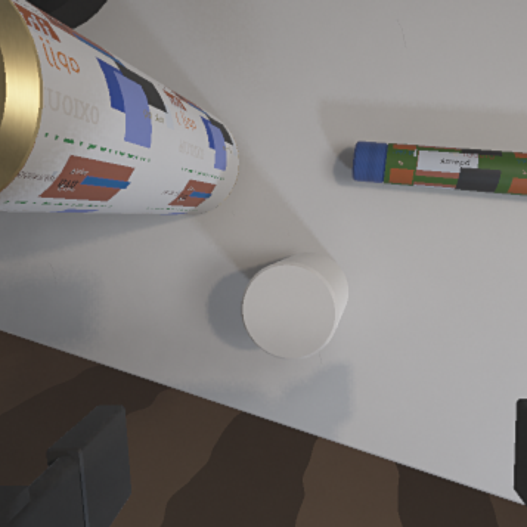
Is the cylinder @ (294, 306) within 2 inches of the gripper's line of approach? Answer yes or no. yes
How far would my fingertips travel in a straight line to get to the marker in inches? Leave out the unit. 5.3
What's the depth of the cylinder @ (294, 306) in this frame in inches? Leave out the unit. 6.5
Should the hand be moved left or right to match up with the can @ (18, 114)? left
